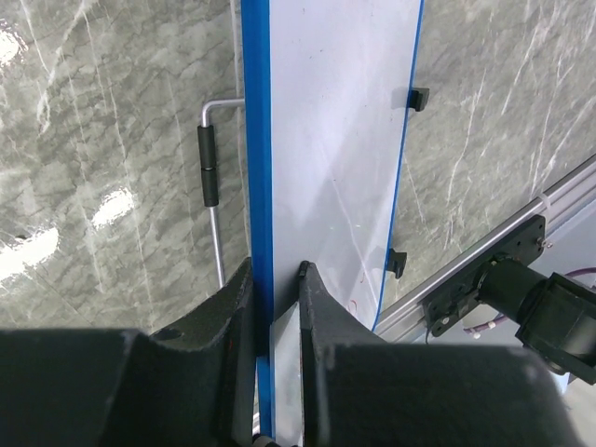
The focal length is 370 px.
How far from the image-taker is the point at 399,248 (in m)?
0.369

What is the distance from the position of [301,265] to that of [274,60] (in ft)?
0.236

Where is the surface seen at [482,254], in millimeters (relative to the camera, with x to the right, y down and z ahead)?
(224, 35, 435)

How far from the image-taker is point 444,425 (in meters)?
0.030

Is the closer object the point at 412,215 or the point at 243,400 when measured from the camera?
the point at 243,400

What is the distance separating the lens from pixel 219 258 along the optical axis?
0.913ft

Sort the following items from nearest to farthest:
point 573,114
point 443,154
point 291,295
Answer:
point 291,295, point 443,154, point 573,114

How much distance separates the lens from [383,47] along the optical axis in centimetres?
19.4

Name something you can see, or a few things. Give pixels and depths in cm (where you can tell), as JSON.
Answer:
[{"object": "bent wire stand", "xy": [215, 186]}, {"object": "whiteboard", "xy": [335, 140], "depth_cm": 15.8}]

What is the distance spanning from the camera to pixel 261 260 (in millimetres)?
122

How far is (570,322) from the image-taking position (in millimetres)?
340

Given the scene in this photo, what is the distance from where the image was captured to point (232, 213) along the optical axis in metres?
0.270

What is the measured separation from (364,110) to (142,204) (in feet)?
0.500

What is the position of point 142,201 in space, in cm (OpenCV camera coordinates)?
(-10.1, -1.6, 23.7)

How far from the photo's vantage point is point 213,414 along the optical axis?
6.5 cm

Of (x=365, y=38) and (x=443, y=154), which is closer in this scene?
(x=365, y=38)

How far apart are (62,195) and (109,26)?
0.325 feet

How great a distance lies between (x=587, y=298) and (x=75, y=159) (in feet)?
1.435
